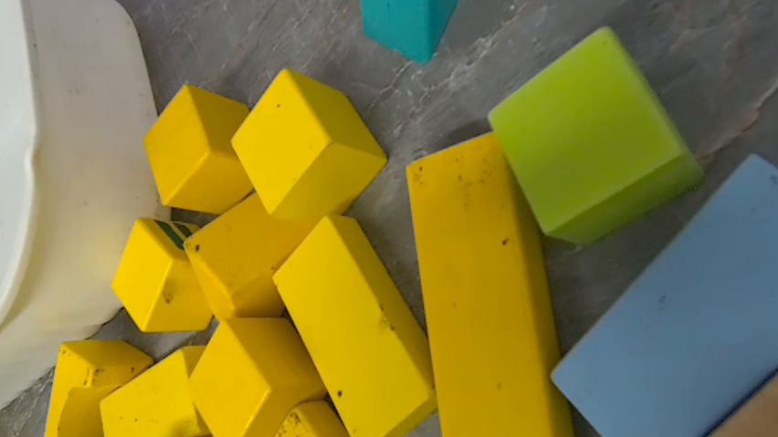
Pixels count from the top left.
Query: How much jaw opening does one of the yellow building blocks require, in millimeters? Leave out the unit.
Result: 33
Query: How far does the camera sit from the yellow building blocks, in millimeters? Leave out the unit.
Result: 177
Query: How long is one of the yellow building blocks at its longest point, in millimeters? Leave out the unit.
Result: 63
